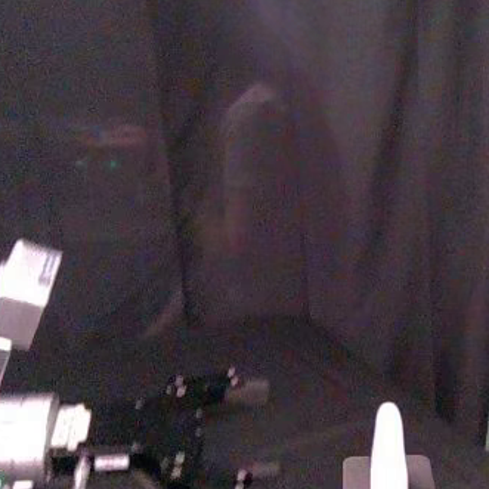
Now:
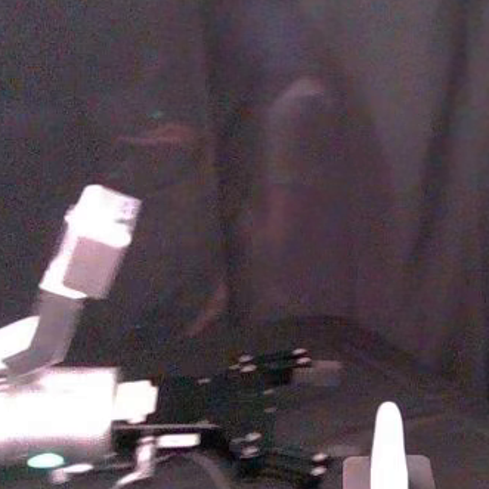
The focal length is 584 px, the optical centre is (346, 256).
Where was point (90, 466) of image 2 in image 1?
[30, 483]
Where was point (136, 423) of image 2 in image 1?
[69, 450]
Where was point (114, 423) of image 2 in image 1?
[49, 450]
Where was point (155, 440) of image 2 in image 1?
[89, 463]
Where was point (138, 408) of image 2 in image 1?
[72, 435]
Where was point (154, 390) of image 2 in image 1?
[88, 416]
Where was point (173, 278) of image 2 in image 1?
[130, 282]
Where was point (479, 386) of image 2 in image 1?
[429, 380]
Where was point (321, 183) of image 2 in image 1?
[274, 189]
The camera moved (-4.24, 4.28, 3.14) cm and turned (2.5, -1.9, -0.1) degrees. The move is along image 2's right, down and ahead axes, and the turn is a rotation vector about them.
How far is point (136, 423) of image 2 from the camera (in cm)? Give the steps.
In image 1: (69, 450)
Lens distortion: small
Without the rotation = (69, 450) rotated by (-2.5, 1.9, 0.1) degrees = (88, 475)
Disparity in y = 475 − 423 = 52 px
Pixels from centre = 475 − 256 = 219 px
Depth = (focal length × move down − pixels from centre × move ahead) ÷ disparity = (584 × 4.28 − 219 × 3.14) ÷ 52 = (2499.52 − 687.66) ÷ 52 = 1811.86 ÷ 52 = 34.8 cm
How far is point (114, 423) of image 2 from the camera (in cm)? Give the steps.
In image 1: (49, 450)
Lens distortion: small
Without the rotation = (49, 450) rotated by (-2.5, 1.9, 0.1) degrees = (68, 475)
Disparity in y = 475 − 423 = 52 px
Pixels from centre = 475 − 256 = 219 px
Depth = (focal length × move down − pixels from centre × move ahead) ÷ disparity = (584 × 4.28 − 219 × 3.14) ÷ 52 = (2499.52 − 687.66) ÷ 52 = 1811.86 ÷ 52 = 34.8 cm
